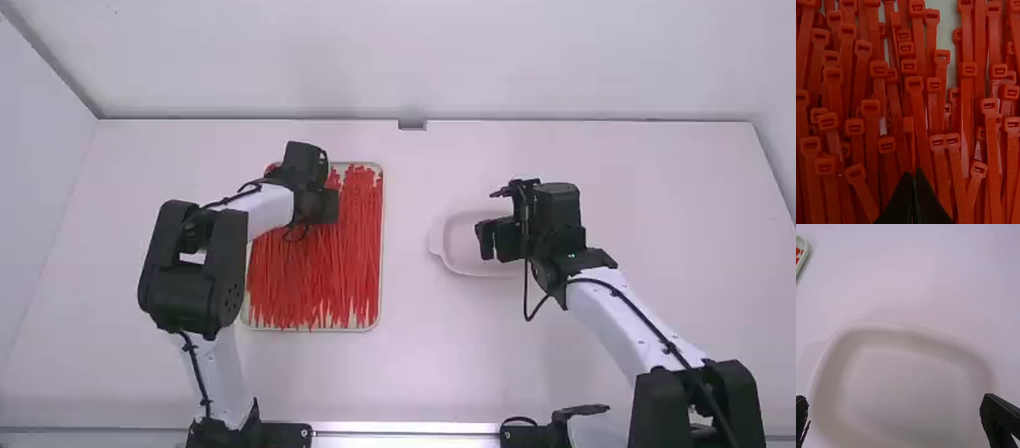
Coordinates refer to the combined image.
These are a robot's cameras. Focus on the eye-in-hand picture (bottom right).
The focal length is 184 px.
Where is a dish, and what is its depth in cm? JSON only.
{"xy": [903, 383], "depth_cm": 22.0}
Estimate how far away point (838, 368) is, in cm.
22.1
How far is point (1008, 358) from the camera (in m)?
0.221
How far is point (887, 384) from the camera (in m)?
0.221
